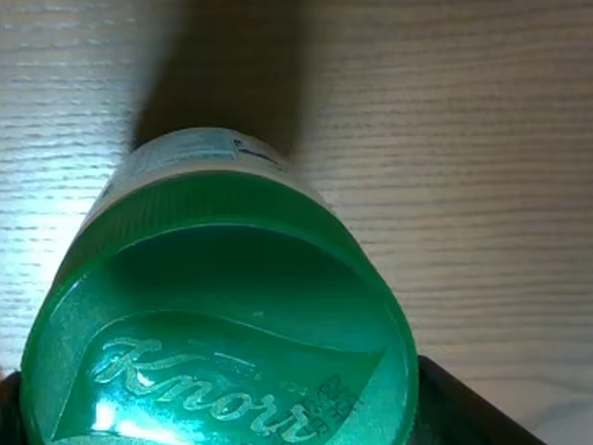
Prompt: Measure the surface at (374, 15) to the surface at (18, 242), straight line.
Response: 5.7 inches

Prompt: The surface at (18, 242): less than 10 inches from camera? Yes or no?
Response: yes

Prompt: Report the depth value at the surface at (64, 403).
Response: 3.2 inches

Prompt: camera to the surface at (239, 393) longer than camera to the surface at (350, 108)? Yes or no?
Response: no

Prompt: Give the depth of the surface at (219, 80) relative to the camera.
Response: 6.7 inches

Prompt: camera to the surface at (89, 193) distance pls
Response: 6.9 inches

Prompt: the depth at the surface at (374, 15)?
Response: 6.7 inches

